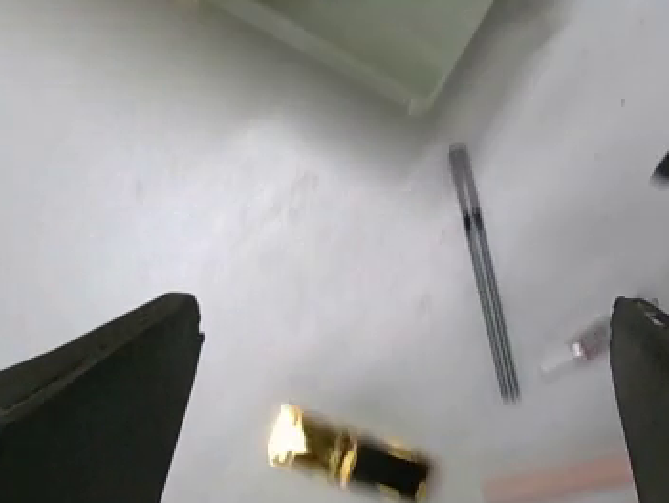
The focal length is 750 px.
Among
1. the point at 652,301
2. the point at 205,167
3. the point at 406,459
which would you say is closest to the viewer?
the point at 406,459

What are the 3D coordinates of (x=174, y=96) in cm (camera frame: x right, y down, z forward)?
(-8.2, -8.1, 40.3)

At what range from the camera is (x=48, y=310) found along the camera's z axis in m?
0.39

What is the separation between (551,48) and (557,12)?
22 millimetres

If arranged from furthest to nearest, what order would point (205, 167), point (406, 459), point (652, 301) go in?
point (205, 167) > point (652, 301) > point (406, 459)

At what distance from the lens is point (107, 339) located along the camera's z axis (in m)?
0.12

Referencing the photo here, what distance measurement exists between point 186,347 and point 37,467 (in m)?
0.06

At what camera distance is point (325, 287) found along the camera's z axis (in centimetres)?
38.3

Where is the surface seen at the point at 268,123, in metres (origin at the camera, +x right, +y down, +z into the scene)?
(-0.033, -0.067, 0.397)

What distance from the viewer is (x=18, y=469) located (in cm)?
9.2

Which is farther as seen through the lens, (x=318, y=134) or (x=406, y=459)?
(x=318, y=134)

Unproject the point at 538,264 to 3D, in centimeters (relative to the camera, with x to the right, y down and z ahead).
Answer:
(10.4, 0.7, 37.6)

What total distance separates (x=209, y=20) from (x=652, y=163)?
24.9 cm

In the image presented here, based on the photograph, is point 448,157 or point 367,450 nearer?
point 367,450

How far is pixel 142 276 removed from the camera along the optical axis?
1.282 ft

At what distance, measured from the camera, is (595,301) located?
0.37 meters

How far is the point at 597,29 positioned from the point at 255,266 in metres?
0.22

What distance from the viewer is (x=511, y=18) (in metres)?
0.40

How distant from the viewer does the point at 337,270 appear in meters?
0.38

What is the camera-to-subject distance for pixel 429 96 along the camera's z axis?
1.287 ft

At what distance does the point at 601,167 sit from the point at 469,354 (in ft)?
0.40

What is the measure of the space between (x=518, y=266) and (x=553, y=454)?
0.09 metres

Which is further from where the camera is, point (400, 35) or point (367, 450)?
point (400, 35)
